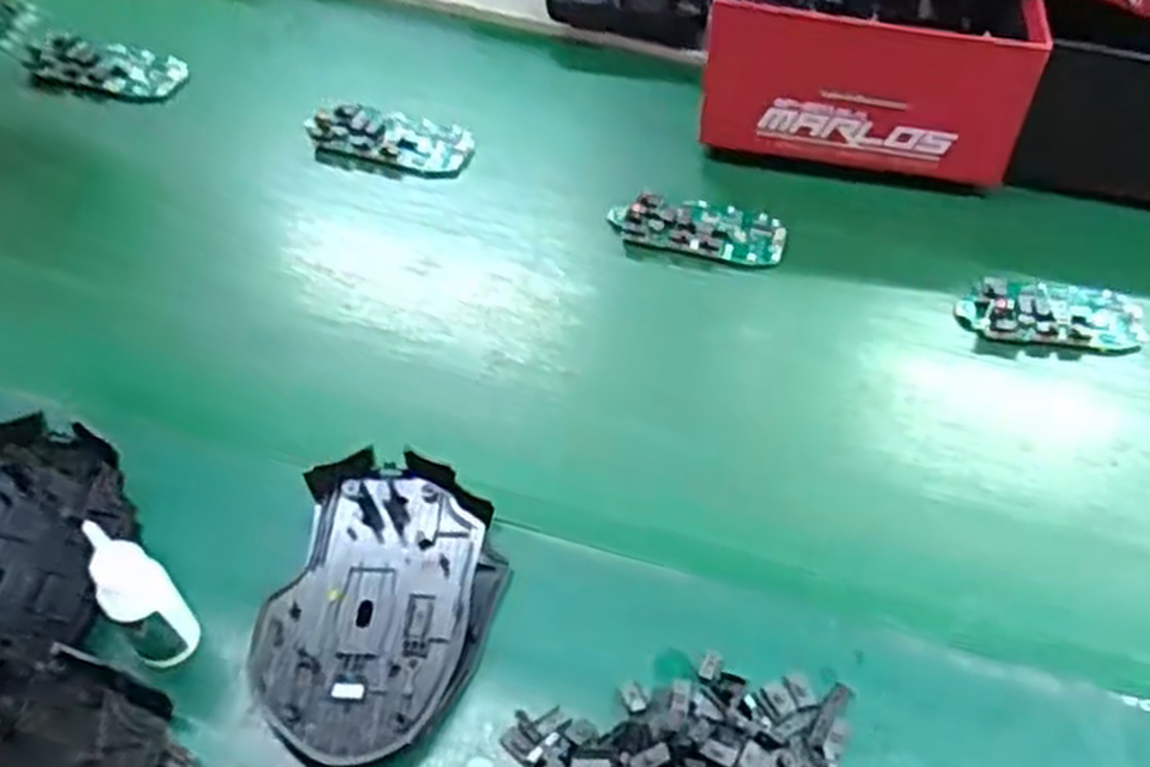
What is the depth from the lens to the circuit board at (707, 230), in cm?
56.8
